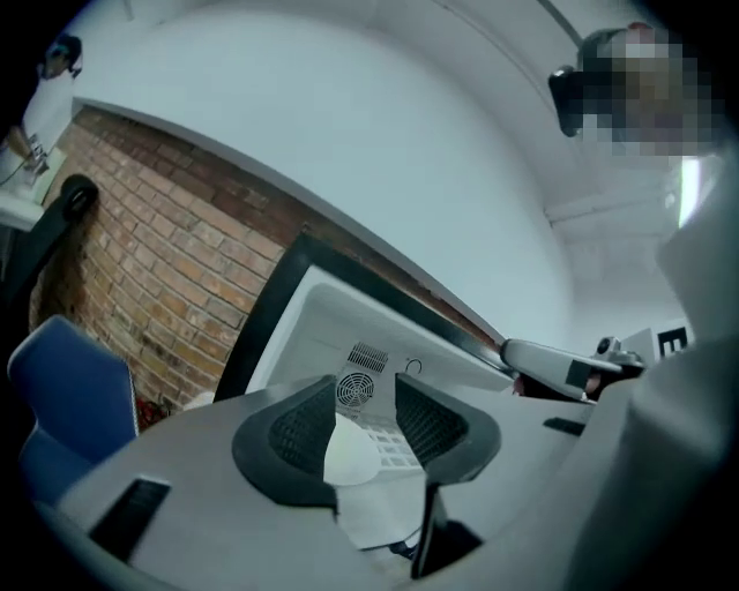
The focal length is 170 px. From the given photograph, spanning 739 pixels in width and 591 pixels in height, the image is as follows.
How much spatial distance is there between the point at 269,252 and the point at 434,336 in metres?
0.502

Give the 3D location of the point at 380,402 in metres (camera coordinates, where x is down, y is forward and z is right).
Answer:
(0.255, 0.361, 0.027)

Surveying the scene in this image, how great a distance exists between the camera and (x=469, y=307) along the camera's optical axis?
603 millimetres

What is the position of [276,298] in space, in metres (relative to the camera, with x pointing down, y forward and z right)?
(0.005, 0.115, -0.065)

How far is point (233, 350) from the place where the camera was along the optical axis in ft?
0.336

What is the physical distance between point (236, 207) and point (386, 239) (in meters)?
0.471

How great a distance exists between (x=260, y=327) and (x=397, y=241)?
43.5cm

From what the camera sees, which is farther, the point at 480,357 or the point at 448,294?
the point at 448,294

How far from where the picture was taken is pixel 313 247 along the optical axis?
12.4 centimetres

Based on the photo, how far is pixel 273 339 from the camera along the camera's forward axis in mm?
114

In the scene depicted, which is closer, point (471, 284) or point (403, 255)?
point (403, 255)

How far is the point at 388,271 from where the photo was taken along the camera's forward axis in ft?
2.029

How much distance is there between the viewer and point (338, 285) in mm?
130

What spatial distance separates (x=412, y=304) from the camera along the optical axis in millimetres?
151

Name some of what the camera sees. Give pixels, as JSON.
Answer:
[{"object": "plate", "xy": [348, 454]}]

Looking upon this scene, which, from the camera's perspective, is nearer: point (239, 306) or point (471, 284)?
point (239, 306)

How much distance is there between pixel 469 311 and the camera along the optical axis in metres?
0.629

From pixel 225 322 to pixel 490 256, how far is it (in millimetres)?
1004
